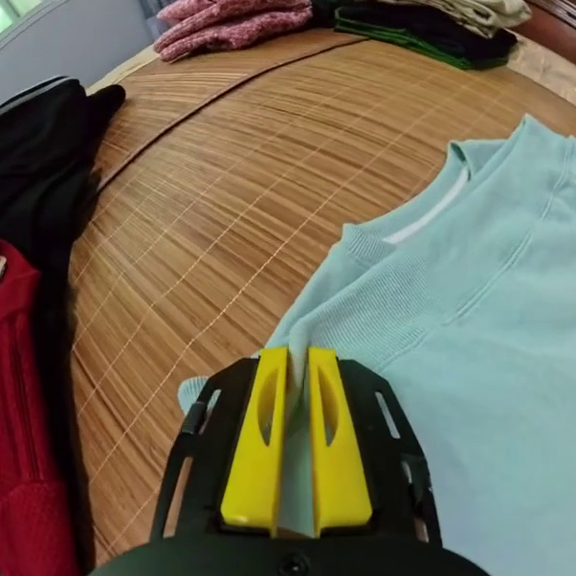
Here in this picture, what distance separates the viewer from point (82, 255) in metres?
0.29

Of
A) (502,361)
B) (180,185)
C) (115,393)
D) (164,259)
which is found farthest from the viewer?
(180,185)

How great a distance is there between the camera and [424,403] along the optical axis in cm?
15.9

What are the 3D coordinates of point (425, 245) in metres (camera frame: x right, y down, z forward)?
(0.108, -0.038, 0.202)

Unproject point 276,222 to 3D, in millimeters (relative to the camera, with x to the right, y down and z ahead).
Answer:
(-11, -61, 251)

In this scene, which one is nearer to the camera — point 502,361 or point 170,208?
point 502,361

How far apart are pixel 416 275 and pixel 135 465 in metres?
0.27

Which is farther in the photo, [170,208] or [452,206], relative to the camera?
[170,208]

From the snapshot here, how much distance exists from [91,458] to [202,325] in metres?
0.17

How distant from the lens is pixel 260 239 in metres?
0.24

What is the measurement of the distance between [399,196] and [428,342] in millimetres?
146

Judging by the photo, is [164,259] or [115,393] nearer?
[115,393]

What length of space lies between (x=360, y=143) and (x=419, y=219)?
0.13 metres

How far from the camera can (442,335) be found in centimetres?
17.5

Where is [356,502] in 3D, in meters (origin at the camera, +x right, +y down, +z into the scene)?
(0.018, 0.054, 0.053)

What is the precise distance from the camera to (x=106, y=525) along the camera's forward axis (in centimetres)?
14.4

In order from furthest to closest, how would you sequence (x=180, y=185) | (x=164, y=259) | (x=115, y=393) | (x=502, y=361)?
(x=180, y=185)
(x=164, y=259)
(x=115, y=393)
(x=502, y=361)

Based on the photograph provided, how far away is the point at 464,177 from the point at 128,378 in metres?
0.37

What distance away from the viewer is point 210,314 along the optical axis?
0.22 m

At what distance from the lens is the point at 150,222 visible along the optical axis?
11.19 inches

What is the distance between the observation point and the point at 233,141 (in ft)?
1.06

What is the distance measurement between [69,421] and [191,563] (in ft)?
0.88

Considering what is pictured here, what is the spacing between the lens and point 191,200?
286 millimetres
